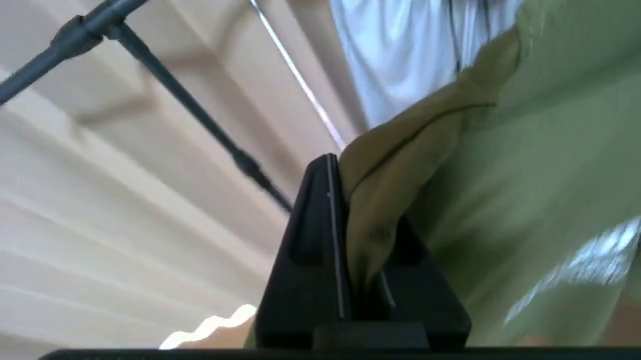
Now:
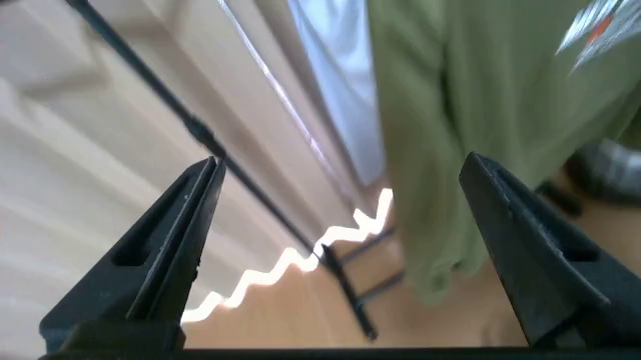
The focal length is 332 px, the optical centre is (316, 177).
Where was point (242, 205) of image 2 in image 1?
[277, 222]
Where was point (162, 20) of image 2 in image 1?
[212, 47]
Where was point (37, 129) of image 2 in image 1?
[89, 151]
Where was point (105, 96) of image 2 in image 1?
[153, 121]
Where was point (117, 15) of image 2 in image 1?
[169, 44]
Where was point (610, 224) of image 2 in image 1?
out of view
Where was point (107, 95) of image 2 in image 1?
[155, 120]
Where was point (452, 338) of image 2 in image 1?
out of view
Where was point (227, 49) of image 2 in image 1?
[274, 76]
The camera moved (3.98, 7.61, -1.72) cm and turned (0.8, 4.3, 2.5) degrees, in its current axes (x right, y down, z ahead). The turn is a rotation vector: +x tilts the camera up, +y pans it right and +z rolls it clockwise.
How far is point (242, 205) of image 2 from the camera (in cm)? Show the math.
In image 1: (277, 222)
Lens distortion: small
With the camera's turn undone = (277, 222) rotated by (-0.8, -4.3, -2.5) degrees = (254, 230)
Parallax in y = 230 − 205 = 25 px
Pixels from centre = 230 − 177 = 53 px
Depth = (focal length × move down − pixels from centre × move ahead) / parallax = (332 × 7.61 − 53 × (-1.72)) / 25 = (2526.52 − (-91.16)) / 25 = 2617.68 / 25 = 104.7 cm
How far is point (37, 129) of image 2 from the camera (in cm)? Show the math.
In image 1: (89, 151)
Lens distortion: small
With the camera's turn undone = (89, 151) rotated by (-0.8, -4.3, -2.5) degrees = (50, 165)
Parallax in y = 165 − 129 = 36 px
Pixels from centre = 165 − 177 = -12 px
Depth = (focal length × move down − pixels from centre × move ahead) / parallax = (332 × 7.61 − (-12) × (-1.72)) / 36 = (2526.52 − 20.64) / 36 = 2505.88 / 36 = 69.6 cm
